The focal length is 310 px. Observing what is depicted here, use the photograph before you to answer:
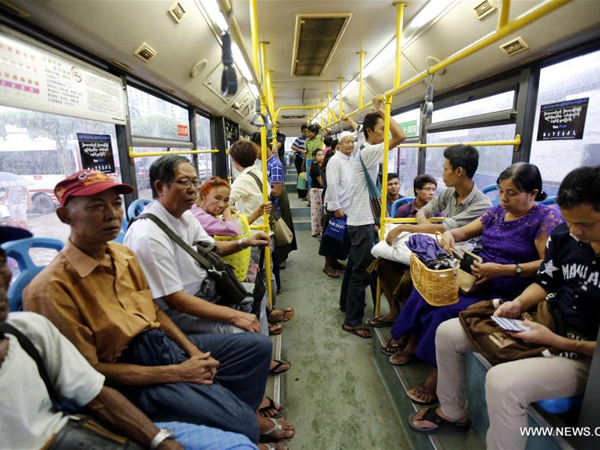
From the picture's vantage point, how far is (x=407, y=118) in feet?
18.5

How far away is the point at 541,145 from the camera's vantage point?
115 inches

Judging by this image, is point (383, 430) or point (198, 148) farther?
point (198, 148)

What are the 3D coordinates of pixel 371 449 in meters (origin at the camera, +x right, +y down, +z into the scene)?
(0.46, 1.45, 1.99)

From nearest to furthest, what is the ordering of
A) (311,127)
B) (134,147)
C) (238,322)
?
(238,322) < (134,147) < (311,127)

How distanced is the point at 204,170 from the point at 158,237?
4.72 m

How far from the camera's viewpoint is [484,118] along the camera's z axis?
3.47m

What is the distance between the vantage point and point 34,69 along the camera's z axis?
178 cm

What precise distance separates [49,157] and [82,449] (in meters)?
1.95

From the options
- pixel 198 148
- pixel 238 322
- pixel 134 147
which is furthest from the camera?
pixel 198 148

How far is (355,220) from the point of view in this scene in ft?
10.0

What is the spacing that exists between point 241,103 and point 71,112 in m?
5.23

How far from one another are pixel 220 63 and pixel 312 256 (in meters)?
3.32

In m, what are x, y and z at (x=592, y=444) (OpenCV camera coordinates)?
(1.17, 0.88, 1.25)

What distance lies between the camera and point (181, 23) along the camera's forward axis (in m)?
2.65

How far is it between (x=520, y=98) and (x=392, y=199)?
1.72 metres

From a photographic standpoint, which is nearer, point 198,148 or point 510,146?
point 510,146

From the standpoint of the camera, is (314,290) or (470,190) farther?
(314,290)

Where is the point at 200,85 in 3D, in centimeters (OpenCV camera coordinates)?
(-132, -185, 408)

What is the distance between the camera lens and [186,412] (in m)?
1.38

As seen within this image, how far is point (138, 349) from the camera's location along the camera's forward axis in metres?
1.44

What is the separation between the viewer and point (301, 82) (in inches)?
236

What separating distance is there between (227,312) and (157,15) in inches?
89.0
